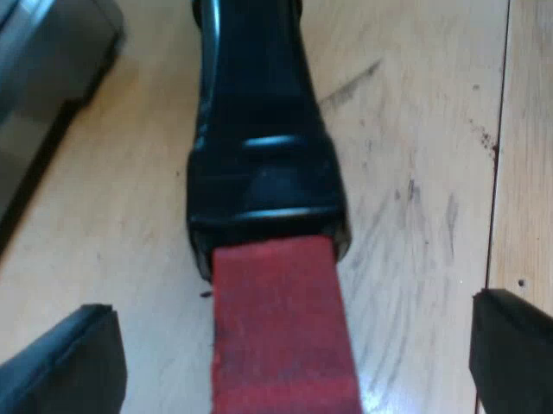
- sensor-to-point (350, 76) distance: 33.2 cm.
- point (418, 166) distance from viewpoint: 29.8 cm.
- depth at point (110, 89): 33.4 cm.
